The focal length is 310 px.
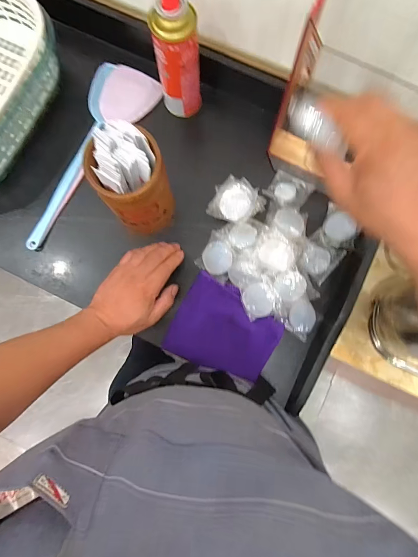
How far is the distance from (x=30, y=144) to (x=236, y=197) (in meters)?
0.393

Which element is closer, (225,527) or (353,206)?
(225,527)

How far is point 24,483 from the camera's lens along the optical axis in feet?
0.628

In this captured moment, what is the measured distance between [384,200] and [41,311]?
1540mm

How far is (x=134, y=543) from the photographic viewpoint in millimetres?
193

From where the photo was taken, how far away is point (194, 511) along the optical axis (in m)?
0.225

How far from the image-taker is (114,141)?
1.267 feet

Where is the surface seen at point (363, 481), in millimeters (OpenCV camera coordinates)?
(639, 842, 1301)

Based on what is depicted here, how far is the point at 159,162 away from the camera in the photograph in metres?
0.401

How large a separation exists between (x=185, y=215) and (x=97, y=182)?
315 millimetres

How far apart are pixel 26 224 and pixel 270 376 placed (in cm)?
49.2

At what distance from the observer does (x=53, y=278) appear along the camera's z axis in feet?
1.767

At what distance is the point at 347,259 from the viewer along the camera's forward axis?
1.777ft

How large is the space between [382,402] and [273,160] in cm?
121.7

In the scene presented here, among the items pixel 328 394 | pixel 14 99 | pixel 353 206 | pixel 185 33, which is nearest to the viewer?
pixel 353 206

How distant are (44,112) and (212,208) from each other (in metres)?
0.364

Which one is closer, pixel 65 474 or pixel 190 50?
pixel 65 474

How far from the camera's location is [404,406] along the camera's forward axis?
127.2cm

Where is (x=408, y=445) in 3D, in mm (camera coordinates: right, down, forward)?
(794, 664, 1248)

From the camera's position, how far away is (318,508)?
252mm

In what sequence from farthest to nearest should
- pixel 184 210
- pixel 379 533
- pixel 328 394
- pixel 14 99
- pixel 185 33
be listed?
pixel 328 394 > pixel 184 210 > pixel 14 99 > pixel 185 33 > pixel 379 533

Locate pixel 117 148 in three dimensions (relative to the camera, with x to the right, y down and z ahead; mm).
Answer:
(-114, -163, 392)

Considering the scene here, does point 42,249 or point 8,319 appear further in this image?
point 8,319
